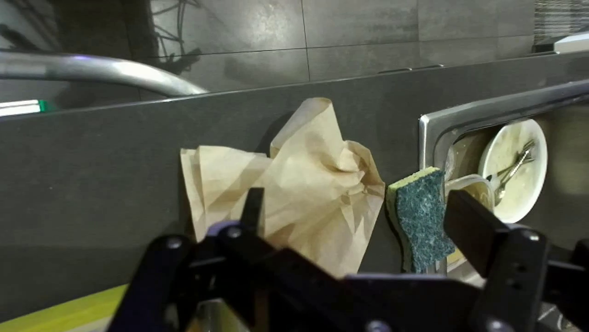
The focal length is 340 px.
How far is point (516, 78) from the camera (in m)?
0.455
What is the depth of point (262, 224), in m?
0.137
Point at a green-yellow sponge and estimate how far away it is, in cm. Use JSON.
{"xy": [416, 205], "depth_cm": 37.0}
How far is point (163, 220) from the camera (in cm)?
26.1
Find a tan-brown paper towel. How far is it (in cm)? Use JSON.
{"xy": [318, 176], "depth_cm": 25.2}
